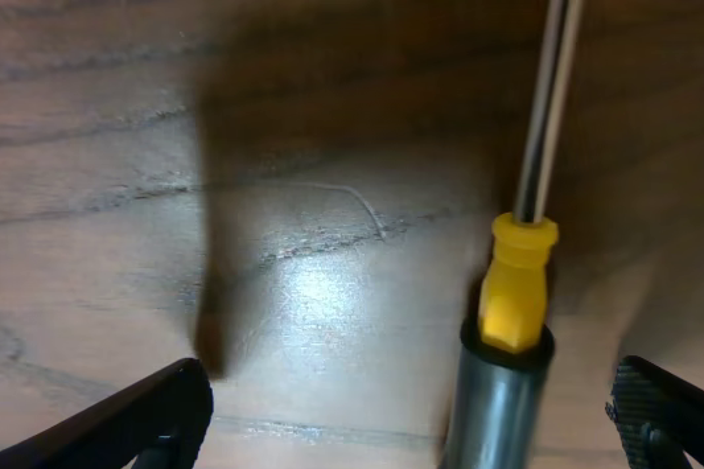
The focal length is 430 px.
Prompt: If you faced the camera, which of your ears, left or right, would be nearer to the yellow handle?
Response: Left.

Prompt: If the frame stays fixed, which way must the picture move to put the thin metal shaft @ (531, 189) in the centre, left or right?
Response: Left.

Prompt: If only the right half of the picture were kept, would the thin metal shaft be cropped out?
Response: No.

